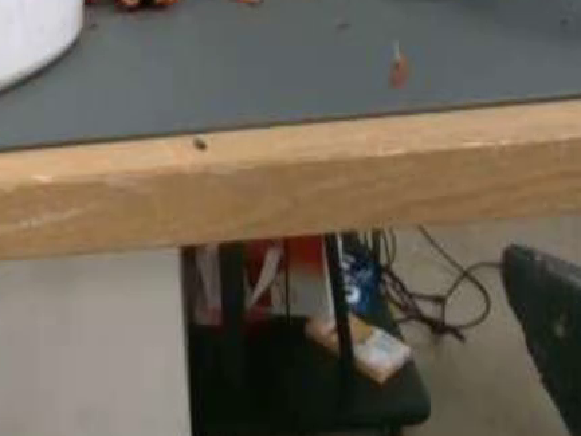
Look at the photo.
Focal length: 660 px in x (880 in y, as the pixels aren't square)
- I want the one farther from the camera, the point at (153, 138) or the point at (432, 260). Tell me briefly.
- It's the point at (432, 260).
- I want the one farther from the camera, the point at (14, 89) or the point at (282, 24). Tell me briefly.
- It's the point at (282, 24).
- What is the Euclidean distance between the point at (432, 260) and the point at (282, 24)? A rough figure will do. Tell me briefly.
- Looks like 148 cm.
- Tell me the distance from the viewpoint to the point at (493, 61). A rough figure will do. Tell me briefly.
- Approximately 28 cm.
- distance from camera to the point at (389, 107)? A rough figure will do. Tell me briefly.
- Around 24 cm.
